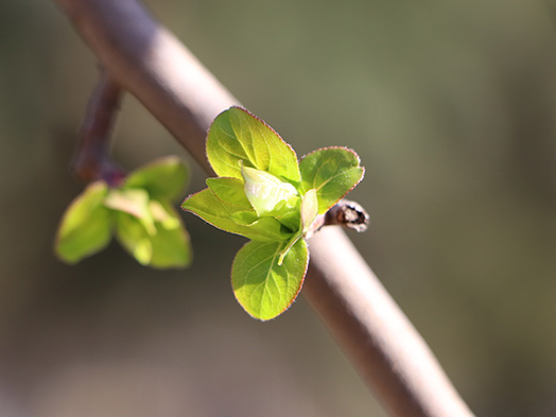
### For this image, determine the depth of the pair of green leaves at 267,205. Measure in mm.
102 mm

### What would the green leaf at 232,213 measure tip to tip (mm)?
13 mm

